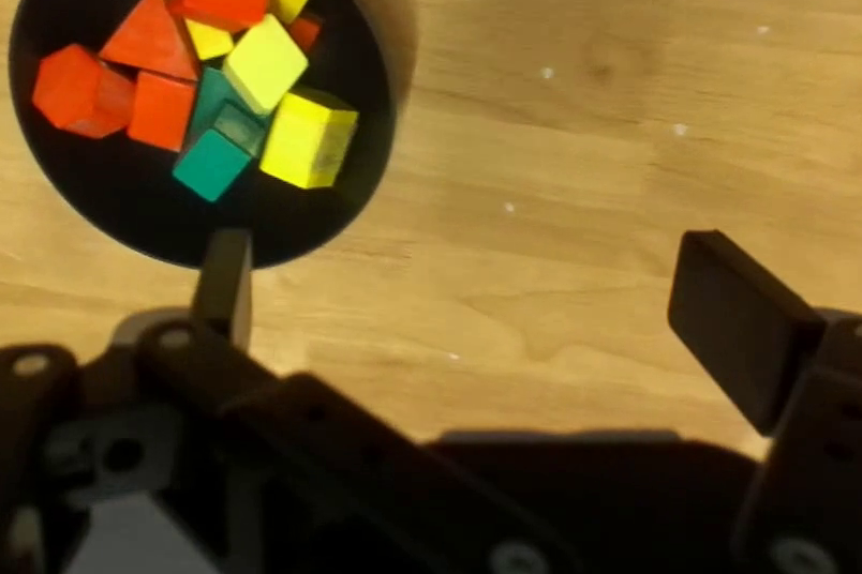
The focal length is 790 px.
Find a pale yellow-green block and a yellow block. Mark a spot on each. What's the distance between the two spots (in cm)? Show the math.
Pale yellow-green block: at (266, 62), depth: about 34.0 cm
Yellow block: at (313, 121), depth: about 36.0 cm
Difference in the image plane: about 3.1 cm
Depth difference = 36.0 - 34.0 = 2.0 cm
Total distance = sqrt(difference in the image plane^2 + depth difference^2) = sqrt(3.1^2 + 2.0^2) = 3.7 cm
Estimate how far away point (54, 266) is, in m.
0.479
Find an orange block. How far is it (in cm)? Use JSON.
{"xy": [147, 46], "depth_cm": 35.5}
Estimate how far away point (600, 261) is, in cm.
43.4
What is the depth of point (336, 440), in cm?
8.6
